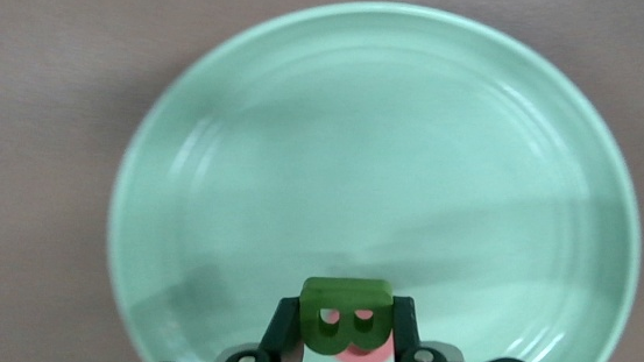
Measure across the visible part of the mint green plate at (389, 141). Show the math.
True span ≈ 18.5 cm
Edges: (118, 179), (635, 206)
Span in pixels = √((635 − 118)² + (206 − 179)²) = 518 px
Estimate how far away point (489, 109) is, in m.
0.173
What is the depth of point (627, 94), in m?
0.175
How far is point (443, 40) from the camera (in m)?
0.155
